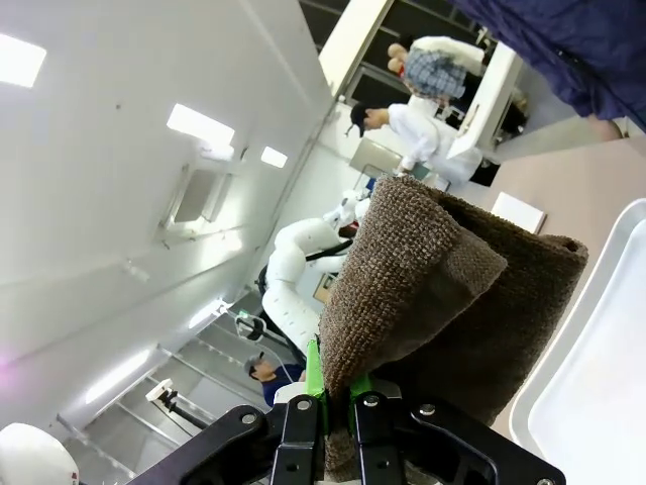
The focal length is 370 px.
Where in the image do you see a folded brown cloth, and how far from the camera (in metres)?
(444, 293), 0.101 metres

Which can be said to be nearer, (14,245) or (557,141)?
(14,245)

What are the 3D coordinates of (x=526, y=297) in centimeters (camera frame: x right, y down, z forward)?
(6.8, 1.6, 11.1)

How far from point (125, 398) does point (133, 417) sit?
0.230 metres

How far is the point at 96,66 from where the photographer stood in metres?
1.405

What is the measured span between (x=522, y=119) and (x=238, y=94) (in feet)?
10.051

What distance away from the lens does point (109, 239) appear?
86.40 inches

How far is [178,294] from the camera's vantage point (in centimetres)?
366.8

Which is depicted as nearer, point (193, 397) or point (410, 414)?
point (410, 414)

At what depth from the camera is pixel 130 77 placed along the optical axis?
1686 mm

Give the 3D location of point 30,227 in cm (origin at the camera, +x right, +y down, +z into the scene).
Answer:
(-148.5, -11.5, 145.6)

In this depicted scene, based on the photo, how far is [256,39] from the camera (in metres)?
2.688

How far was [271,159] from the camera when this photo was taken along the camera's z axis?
172.84 inches

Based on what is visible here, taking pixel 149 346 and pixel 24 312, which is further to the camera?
pixel 149 346

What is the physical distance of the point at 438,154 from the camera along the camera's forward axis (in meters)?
2.243

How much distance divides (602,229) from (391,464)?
56.2 centimetres

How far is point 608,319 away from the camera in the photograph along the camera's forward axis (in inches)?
14.17

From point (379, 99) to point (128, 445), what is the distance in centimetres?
567.1
